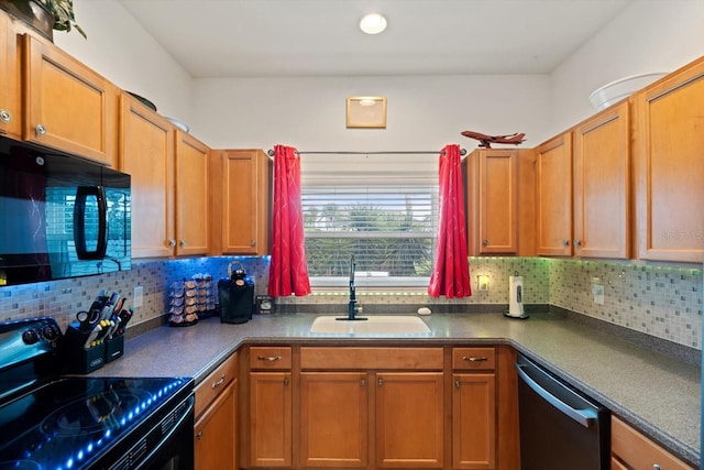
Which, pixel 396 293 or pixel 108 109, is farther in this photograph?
pixel 396 293

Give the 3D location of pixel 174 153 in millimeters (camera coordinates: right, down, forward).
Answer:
(-986, -452, 1776)

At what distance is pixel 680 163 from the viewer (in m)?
1.19

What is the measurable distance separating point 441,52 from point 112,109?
1980 mm

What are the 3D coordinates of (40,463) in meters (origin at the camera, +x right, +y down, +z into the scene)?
(-0.79, 0.58, 0.81)

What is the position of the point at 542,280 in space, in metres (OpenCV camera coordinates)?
(1.47, 0.35, 2.47)

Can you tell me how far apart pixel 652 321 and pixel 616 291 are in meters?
0.26

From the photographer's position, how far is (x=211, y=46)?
216 centimetres

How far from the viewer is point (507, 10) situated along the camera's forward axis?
1824 mm

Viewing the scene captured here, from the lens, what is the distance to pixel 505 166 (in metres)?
2.20

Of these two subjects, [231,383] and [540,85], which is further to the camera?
[540,85]

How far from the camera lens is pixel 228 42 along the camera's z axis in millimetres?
2109

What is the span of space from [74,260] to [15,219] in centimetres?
22

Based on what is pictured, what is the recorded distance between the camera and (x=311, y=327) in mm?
2139

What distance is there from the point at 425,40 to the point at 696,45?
1333 mm

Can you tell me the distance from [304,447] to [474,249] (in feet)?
5.45

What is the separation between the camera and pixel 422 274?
260cm

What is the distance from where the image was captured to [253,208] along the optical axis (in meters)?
2.22

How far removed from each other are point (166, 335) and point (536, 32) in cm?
292

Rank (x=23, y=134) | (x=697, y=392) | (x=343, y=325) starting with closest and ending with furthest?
(x=23, y=134) → (x=697, y=392) → (x=343, y=325)

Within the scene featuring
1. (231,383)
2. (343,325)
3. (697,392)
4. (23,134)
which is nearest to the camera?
(23,134)

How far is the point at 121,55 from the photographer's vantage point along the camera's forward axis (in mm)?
1825

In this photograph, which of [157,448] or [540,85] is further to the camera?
[540,85]
